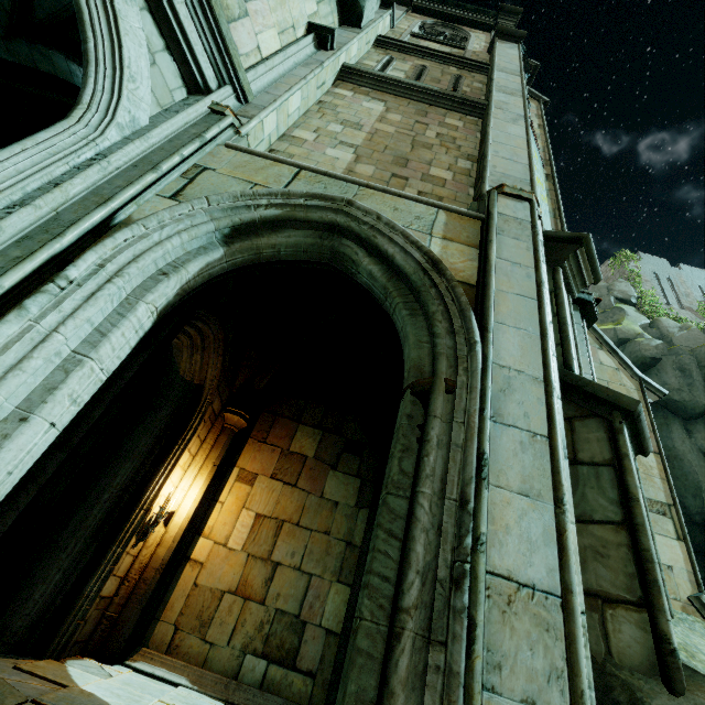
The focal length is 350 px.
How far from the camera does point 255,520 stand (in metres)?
7.50

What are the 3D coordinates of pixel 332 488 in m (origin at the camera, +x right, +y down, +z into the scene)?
(-0.47, 3.13, 8.11)

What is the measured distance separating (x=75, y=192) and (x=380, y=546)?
4011 millimetres

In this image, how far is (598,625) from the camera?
230 cm

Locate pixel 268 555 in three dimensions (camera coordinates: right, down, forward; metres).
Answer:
(-1.71, 4.12, 7.15)

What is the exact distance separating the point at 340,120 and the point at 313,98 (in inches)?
32.0

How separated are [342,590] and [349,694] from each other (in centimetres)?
598

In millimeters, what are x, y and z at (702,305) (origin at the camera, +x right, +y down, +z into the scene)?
(23875, -3196, 24062)

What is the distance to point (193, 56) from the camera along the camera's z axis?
459cm

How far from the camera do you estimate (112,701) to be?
4094 millimetres

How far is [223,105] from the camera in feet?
15.8

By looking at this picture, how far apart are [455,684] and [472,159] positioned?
742cm

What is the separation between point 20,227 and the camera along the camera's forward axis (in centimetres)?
291

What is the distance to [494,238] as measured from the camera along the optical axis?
12.7ft

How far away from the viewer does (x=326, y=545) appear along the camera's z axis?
24.3 ft

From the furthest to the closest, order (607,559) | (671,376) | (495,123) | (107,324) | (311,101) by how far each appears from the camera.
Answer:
(671,376), (311,101), (495,123), (107,324), (607,559)

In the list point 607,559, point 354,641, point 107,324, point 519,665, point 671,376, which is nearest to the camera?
point 519,665

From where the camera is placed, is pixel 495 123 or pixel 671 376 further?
pixel 671 376

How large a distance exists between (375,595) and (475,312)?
244 cm

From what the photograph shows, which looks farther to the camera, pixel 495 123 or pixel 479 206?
pixel 495 123

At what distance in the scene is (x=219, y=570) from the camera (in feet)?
22.6

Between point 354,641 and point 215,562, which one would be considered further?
point 215,562

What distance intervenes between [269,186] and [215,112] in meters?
1.67
